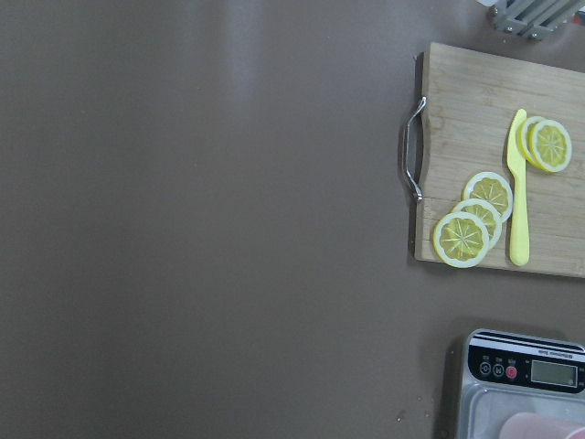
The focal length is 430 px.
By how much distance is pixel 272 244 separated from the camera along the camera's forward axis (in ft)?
1.391

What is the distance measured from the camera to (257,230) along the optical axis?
0.423m

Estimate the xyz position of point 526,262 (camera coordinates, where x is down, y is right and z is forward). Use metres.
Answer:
(0.043, 0.245, 0.446)

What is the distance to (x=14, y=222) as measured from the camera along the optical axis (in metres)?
0.385

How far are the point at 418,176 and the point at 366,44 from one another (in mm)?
156

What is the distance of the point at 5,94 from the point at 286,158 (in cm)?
27.2

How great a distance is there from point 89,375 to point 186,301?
4.17 inches

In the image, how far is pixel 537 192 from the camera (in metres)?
0.462

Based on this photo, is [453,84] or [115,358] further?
[453,84]

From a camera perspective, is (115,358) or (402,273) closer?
(115,358)

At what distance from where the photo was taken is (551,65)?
50.0 centimetres

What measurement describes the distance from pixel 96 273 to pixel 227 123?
19.0cm

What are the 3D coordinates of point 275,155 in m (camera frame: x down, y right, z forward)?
(-0.069, -0.018, 0.435)

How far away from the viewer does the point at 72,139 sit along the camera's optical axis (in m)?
0.403

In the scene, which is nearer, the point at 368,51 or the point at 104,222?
the point at 104,222

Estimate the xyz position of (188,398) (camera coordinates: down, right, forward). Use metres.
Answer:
(0.163, -0.096, 0.393)

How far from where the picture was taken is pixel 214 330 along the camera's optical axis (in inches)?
15.91

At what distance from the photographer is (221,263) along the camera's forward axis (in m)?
0.413

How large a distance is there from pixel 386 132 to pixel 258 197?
15.6cm

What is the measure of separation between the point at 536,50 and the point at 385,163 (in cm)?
23.8

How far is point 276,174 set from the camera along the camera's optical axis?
433 millimetres
